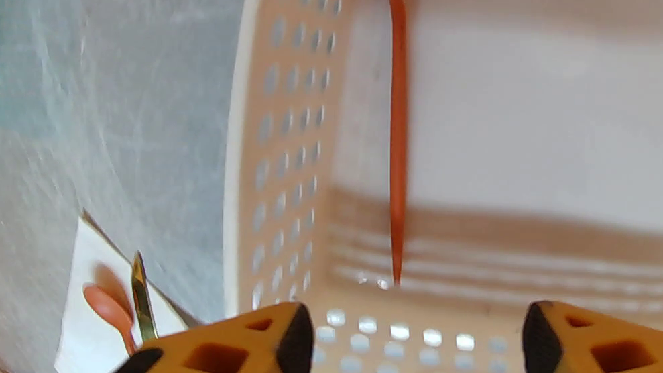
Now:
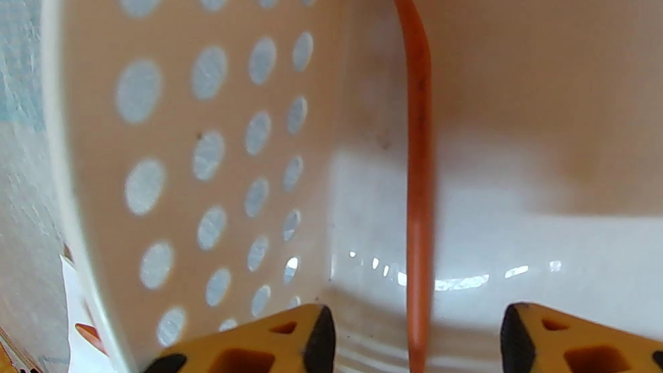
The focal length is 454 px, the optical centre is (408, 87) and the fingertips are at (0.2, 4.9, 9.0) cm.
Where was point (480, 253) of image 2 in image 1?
[439, 148]
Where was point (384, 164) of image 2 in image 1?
[375, 90]
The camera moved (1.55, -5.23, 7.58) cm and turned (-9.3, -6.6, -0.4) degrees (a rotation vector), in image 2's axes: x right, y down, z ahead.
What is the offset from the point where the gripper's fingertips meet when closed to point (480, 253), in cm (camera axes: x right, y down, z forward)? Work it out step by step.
Same point in image 1: (439, 148)
Lens distortion: small
With the camera's turn undone = (439, 148) rotated by (9.3, 6.6, 0.4) degrees = (492, 75)
Parallax in y = 75 − 253 = -178 px
Pixels from centre = 75 − 87 = -12 px
Depth = (focal length × move down − pixels from centre × move ahead) ÷ parallax = (454 × (-5.23) − (-12) × 7.58) ÷ (-178) = (-2374.42 − (-90.96)) ÷ (-178) = -2283.46 ÷ (-178) = 12.8 cm
Right of the camera ≈ 2.2 cm
Down from the camera ≈ 5.0 cm
Offset = (right, down, depth) − fingertips = (2.2, 5.0, 12.8) − (0.2, 4.9, 9.0) = (2.0, 0.1, 3.8) cm
Between the fingers? no
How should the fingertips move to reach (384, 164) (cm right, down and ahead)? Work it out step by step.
Same point in image 1: (375, 90)
Lens distortion: small
With the camera's turn undone = (375, 90) rotated by (9.3, 6.6, 0.4) degrees = (428, 16)
Parallax in y = 16 − 164 = -148 px
Pixels from centre = 16 − 87 = -71 px
Depth = (focal length × move down − pixels from centre × move ahead) ÷ parallax = (454 × (-5.23) − (-71) × 7.58) ÷ (-148) = (-2374.42 − (-538.18)) ÷ (-148) = -1836.24 ÷ (-148) = 12.4 cm
Right of the camera = (x − centre x) × depth ÷ focal length = (384 − 408) × 12.4 ÷ 454 = -0.7 cm
Down from the camera = (y − centre y) × depth ÷ focal length = (164 − 87) × 12.4 ÷ 454 = 2.1 cm
Offset = (right, down, depth) − fingertips = (-0.7, 2.1, 12.4) − (0.2, 4.9, 9.0) = (-0.9, -2.8, 3.4) cm
Between the fingers? no
